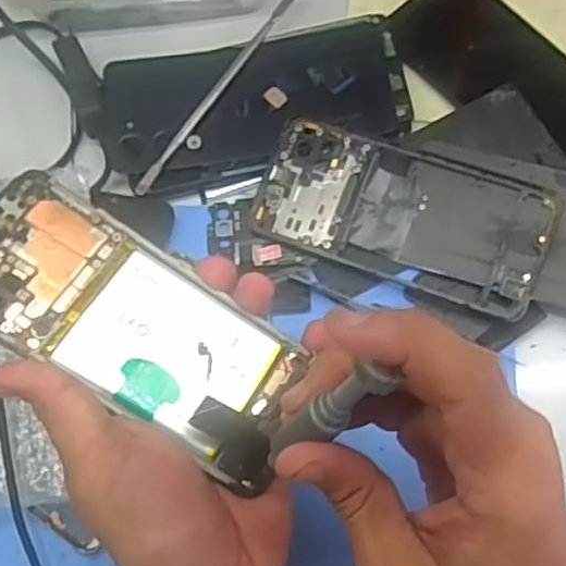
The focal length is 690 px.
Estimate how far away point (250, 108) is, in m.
0.398
